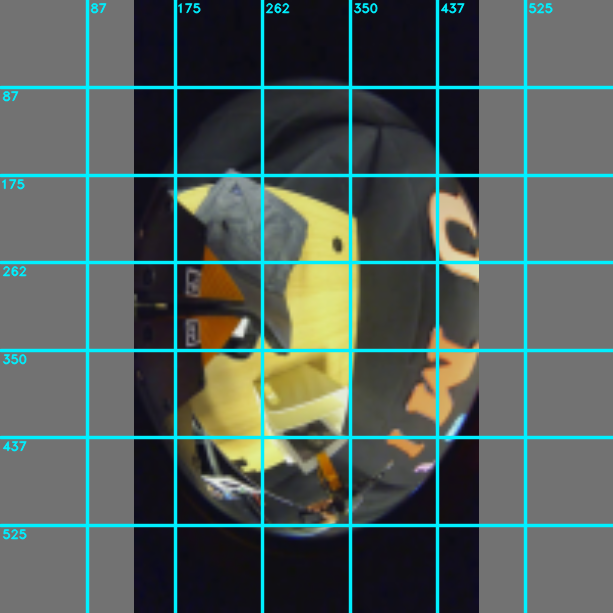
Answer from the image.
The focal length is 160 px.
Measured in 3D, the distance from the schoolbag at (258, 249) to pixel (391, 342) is 64.2 centimetres.
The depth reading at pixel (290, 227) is 35.3 centimetres.
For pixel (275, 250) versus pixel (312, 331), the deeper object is pixel (312, 331).
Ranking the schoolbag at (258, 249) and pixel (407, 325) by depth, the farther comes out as pixel (407, 325).
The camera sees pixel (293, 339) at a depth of 48.6 centimetres.
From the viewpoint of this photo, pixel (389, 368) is 51.1 centimetres away.
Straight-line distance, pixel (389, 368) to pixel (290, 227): 66.6 centimetres.
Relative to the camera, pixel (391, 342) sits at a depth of 52.8 centimetres.
